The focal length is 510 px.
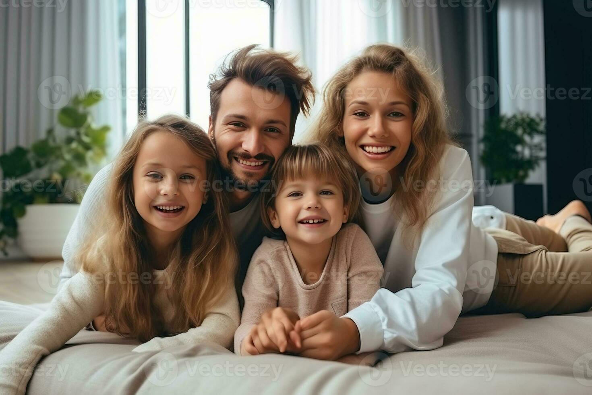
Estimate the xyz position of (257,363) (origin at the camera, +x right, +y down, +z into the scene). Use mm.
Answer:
(-65, 283, 875)

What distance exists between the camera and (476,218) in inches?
85.9

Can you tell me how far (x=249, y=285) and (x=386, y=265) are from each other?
387 millimetres

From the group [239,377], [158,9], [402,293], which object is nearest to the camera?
[239,377]

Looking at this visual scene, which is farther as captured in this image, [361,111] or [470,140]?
[470,140]

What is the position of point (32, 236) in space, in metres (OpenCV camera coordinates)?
(-1.89, 0.28, 3.68)

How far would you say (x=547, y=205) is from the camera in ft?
12.5

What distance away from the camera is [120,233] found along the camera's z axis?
1178 millimetres

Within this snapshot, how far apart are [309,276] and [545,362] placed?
514 millimetres

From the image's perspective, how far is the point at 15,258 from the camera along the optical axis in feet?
12.6

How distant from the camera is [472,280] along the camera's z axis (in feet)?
4.50

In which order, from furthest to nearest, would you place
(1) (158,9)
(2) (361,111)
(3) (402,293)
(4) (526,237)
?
(1) (158,9), (4) (526,237), (2) (361,111), (3) (402,293)

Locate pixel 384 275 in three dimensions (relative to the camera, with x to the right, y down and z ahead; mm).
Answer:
(229, 201, 1330)

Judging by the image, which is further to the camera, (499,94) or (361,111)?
(499,94)

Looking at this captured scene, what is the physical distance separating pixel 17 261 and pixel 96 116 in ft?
4.21

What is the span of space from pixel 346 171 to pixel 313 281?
0.89ft

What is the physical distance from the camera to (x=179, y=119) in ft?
4.06

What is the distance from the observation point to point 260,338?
964 mm

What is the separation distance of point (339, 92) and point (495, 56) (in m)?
3.43

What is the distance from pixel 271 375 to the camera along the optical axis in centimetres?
83

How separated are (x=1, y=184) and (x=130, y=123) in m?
1.05

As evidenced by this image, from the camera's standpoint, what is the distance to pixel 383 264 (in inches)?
54.1

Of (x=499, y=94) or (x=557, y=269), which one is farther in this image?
(x=499, y=94)
